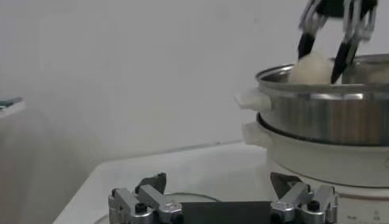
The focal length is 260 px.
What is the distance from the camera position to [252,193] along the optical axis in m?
0.49

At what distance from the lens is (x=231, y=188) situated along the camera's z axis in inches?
20.37

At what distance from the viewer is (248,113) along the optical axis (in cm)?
71.9

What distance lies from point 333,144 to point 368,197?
0.260 feet

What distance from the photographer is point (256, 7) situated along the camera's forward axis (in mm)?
649

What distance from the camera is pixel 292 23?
659 mm

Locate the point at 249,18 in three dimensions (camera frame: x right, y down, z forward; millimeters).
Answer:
(142, -236, 655)

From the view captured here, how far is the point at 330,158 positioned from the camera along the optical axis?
31.3 cm

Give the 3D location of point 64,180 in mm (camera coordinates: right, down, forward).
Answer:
(-375, 197, 761)

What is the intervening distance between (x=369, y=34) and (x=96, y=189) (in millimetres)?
589

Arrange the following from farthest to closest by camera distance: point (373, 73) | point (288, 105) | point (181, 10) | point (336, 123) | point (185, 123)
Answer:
point (185, 123), point (181, 10), point (373, 73), point (288, 105), point (336, 123)

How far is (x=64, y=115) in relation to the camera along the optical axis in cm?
71.3

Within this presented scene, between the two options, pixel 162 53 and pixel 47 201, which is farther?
pixel 47 201

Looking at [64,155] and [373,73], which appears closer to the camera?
[373,73]

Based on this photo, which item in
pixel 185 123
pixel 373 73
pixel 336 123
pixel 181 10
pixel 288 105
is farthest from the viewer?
pixel 185 123

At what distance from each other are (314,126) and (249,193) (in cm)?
22.9

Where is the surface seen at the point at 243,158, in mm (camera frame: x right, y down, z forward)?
(122, 114, 631)

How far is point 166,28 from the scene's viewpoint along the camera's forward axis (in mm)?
660

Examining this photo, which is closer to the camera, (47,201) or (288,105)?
(288,105)

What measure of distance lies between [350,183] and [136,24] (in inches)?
22.56

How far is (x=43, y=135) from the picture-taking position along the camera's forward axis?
28.61 inches

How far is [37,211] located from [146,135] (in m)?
0.41

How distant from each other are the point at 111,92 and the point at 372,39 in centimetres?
70.9
